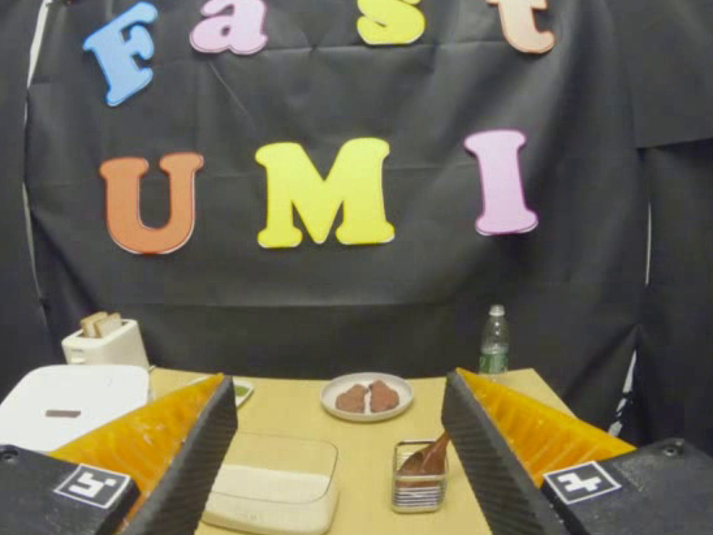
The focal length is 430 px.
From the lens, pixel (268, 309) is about 107.3 cm away.
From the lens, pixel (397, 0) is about 101.3 cm away.
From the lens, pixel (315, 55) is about 102.4 cm away.
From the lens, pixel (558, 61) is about 99.5 cm away.
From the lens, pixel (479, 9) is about 100.8 cm away.
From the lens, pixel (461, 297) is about 106.4 cm away.
